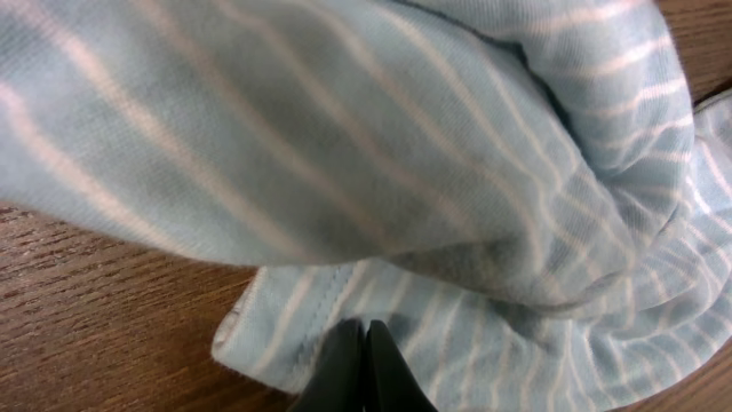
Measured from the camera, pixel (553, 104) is 111 mm away.
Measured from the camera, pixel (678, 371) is 142 mm away.
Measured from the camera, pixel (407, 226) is 94 mm away.
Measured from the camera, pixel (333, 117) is 83 mm away.
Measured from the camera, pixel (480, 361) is 114 mm away.
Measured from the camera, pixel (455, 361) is 111 mm away.
